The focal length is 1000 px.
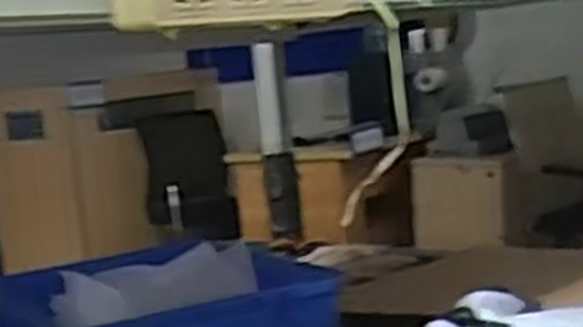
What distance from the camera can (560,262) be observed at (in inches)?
61.53

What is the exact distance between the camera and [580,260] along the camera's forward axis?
1558mm

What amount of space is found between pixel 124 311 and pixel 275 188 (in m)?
0.90

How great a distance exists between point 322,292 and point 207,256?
252mm

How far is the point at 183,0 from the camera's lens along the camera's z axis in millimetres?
518

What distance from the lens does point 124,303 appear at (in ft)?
3.54

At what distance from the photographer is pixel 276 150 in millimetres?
1926

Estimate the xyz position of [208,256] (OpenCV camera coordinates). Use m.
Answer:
(-0.100, 0.112, 1.195)

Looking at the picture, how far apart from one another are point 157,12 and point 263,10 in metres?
0.09

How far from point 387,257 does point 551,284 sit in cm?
30.8

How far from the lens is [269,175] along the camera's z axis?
194.9 centimetres

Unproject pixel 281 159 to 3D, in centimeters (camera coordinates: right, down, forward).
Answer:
(-2.1, -0.8, 194.6)

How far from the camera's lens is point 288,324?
96.5cm

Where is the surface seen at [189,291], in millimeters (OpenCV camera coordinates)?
(-115, 144, 1112)

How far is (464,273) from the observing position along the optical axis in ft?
5.22

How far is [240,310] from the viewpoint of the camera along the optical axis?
0.94m
